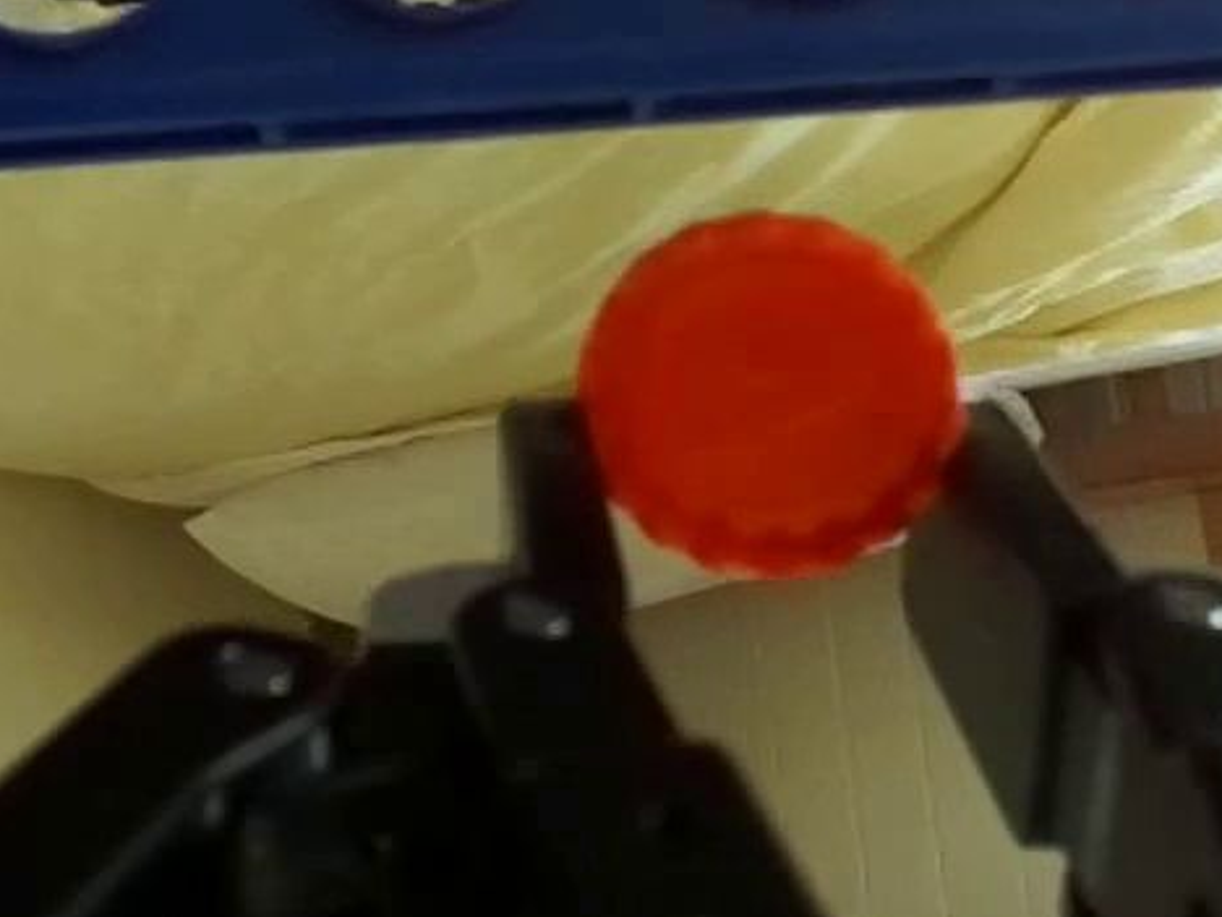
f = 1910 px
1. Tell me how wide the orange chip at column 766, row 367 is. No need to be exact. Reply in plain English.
The orange chip at column 766, row 367 measures 3 cm across.
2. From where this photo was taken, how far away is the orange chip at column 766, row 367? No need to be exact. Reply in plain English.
The distance between the lens and the orange chip at column 766, row 367 is 15 cm.
